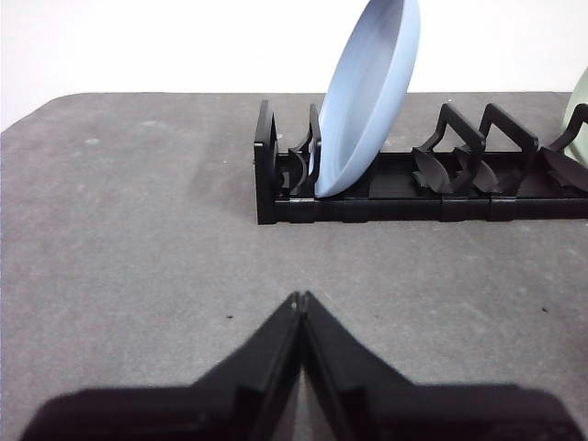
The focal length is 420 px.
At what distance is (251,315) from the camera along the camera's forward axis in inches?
11.44

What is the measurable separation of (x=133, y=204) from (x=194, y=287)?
146 mm

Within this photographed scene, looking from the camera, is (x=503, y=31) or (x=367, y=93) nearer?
(x=367, y=93)

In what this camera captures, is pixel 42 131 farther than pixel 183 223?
Yes

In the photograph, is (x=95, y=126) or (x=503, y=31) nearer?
(x=95, y=126)

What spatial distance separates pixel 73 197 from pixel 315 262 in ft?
0.86

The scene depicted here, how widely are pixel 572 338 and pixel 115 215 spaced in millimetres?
383

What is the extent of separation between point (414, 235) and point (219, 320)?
18.7 cm

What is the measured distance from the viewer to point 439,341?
0.895 feet

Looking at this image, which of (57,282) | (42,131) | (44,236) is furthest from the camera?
(42,131)

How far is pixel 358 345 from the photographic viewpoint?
9.4 cm

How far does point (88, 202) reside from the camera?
41.6 centimetres

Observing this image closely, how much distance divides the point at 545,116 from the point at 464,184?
0.34 m

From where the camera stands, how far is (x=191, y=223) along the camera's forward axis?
1.263ft

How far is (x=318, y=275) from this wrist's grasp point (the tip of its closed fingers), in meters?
0.20

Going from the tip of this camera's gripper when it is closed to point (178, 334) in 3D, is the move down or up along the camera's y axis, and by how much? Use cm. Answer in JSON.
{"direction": "down", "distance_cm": 4.5}

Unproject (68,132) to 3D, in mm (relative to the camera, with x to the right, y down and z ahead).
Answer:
(-315, -120, 569)

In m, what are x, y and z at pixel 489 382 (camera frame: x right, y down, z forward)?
(0.111, 0.095, 0.247)

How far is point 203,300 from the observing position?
0.991 ft

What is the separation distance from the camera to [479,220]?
0.39 m

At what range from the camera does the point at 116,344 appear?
0.27 meters

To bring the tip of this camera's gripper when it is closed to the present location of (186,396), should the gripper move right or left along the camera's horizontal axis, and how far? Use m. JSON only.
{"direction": "left", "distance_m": 0.016}

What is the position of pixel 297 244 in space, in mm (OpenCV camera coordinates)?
(-3, 20, 359)

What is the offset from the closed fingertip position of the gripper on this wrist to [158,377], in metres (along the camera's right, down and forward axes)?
(-0.085, 0.063, 0.126)

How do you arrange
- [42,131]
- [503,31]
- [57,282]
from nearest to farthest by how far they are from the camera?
[57,282] → [42,131] → [503,31]

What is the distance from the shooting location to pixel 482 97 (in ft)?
2.33

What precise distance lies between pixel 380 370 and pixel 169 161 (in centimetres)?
45.9
